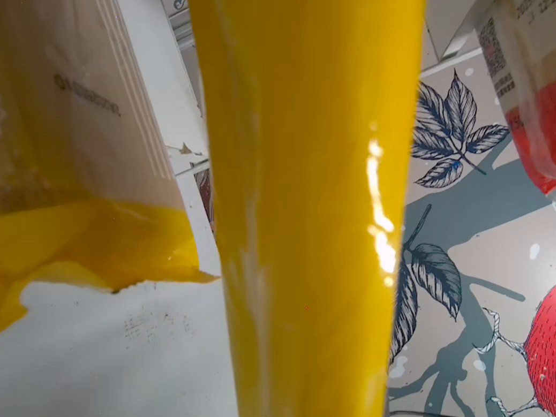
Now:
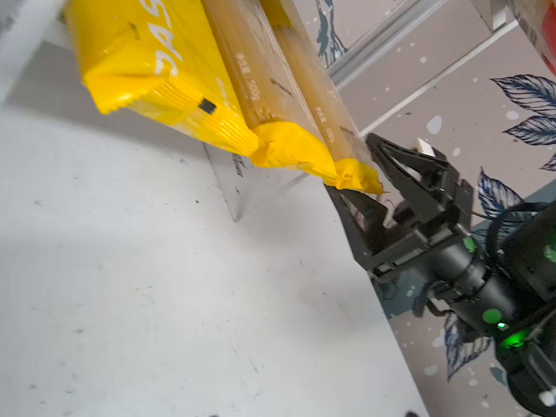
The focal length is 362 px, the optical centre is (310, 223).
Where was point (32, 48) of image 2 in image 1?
out of view
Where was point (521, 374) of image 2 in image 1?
moved
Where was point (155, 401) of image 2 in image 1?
out of view
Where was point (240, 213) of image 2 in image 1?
hidden
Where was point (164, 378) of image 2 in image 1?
out of view
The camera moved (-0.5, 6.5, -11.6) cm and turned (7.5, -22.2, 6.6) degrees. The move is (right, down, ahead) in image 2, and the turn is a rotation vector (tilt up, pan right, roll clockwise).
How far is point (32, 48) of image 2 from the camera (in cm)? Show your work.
In image 1: out of view, so can't triangulate
Depth ≈ 14.1 cm
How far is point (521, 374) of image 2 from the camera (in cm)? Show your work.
In image 1: it moved, so can't triangulate
Depth ≈ 30.1 cm
